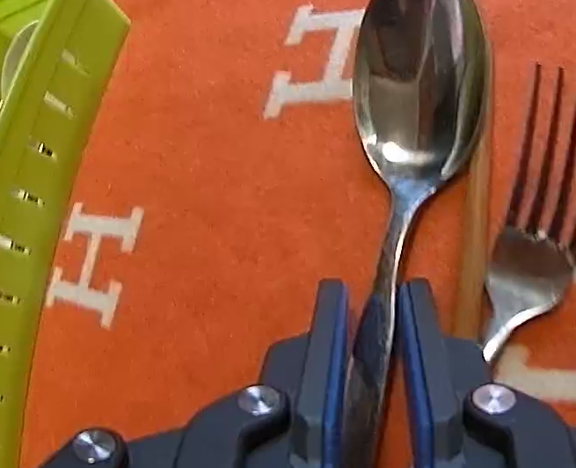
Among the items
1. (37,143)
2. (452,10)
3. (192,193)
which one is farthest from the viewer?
(37,143)

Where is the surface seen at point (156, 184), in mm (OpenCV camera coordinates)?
(-48, -17, 192)

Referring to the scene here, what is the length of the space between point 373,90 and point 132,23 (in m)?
0.153

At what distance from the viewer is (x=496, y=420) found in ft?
0.240

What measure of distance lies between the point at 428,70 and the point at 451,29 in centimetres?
1.2

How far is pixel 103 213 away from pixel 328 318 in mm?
129

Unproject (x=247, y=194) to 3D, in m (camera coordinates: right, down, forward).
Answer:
(-0.013, -0.012, 0.168)

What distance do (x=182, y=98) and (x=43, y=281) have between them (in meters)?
0.097

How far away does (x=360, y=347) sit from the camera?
123 mm

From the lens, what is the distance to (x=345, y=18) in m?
0.168

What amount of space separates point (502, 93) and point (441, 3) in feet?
0.097

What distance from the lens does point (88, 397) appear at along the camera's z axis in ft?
0.596

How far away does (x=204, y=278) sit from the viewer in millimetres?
168

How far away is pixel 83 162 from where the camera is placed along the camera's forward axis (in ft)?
0.727

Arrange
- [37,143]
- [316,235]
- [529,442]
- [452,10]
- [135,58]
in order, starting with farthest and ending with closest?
[135,58] > [37,143] > [316,235] > [452,10] > [529,442]

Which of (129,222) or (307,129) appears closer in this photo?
(307,129)

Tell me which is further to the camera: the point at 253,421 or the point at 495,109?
the point at 495,109

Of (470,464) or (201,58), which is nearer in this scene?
(470,464)

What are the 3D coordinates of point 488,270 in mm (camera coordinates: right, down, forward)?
(46, 9, 120)

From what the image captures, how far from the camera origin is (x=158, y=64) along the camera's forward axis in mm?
214

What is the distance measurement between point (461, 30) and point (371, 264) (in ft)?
0.212

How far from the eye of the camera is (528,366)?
0.365ft

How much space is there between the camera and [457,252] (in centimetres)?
12.8
